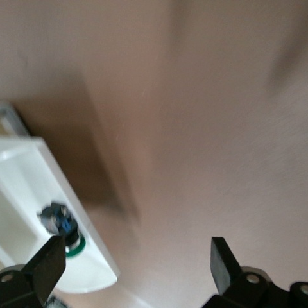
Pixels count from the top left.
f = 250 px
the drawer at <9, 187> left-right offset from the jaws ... left: 24.9 centimetres
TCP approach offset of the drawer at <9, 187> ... 28.1 centimetres
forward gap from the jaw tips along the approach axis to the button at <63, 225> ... 17.4 centimetres
